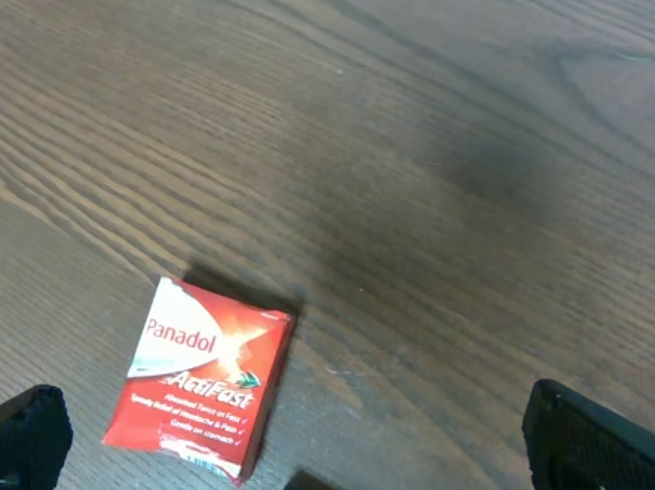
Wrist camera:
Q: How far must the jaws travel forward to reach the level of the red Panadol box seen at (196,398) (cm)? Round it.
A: 10 centimetres
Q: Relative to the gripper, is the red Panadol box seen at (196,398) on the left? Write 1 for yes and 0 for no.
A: 1
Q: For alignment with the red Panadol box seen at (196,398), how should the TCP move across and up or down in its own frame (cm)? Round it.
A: left 4 centimetres / down 10 centimetres
